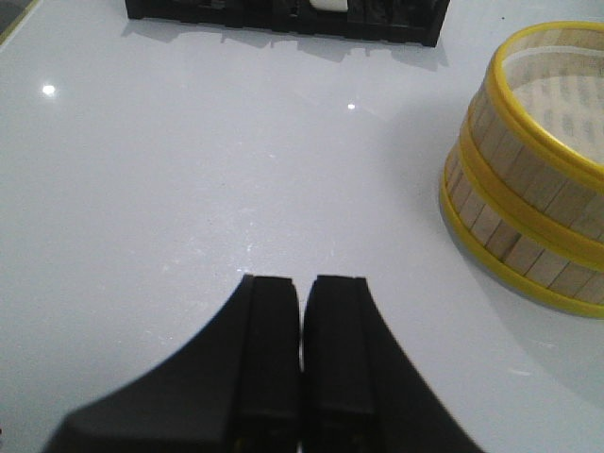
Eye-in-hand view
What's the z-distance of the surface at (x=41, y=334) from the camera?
31.8 centimeters
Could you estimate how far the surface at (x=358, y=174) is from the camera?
44.9 centimeters
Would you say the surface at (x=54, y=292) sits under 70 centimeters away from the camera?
yes
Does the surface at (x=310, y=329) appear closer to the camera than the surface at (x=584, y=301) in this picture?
yes
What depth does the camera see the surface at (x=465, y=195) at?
38.5 centimeters
